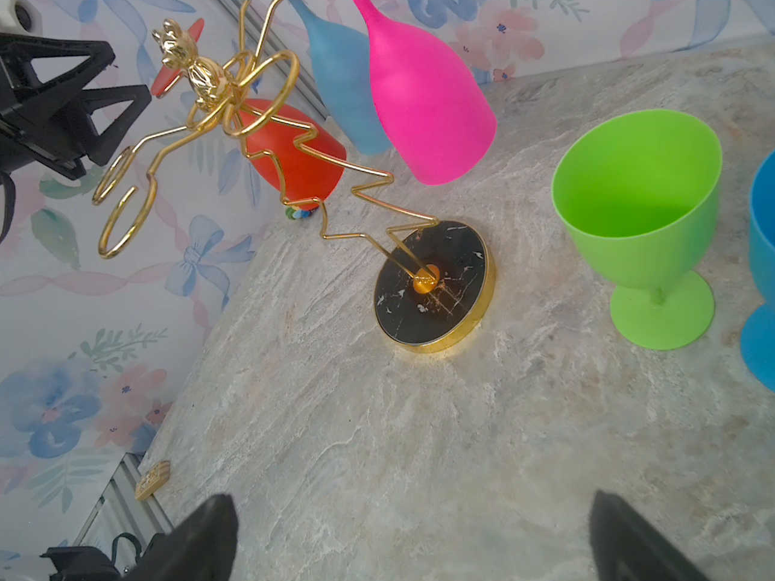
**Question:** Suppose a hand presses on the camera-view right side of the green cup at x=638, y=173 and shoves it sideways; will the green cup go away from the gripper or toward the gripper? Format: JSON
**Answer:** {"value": "toward the gripper"}

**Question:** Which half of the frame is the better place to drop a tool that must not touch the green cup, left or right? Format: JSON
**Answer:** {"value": "left"}

